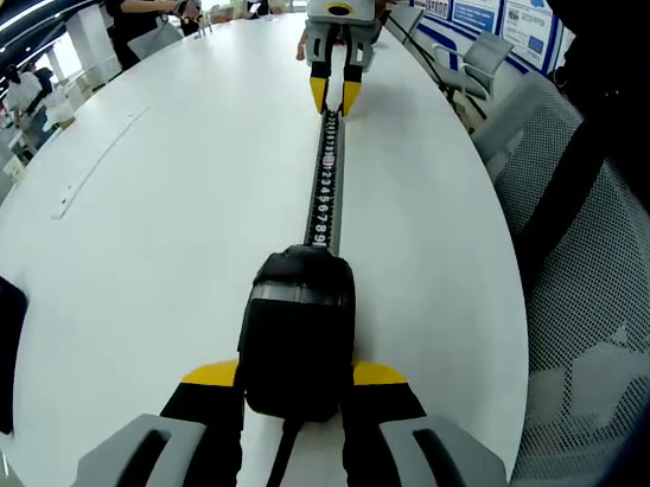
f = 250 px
Prompt: Which object, the surface at [300, 192] or the surface at [125, 145], has more distance to the camera?
Response: the surface at [125, 145]

Prompt: camera to the surface at [369, 307] distance pls
Give it in centimetres.
Response: 17.6 cm

Prompt: Tell me if the surface at [112, 378] is farther away than the surface at [301, 98].
Response: no

Prompt: Is the surface at [473, 135] nearer to the point the photo was taken from than the surface at [103, 213]?
Response: no

Prompt: Measure the straight-line distance from the surface at [125, 145] to the surface at [112, 378]. Give it in centimetres.
Response: 35.8 cm

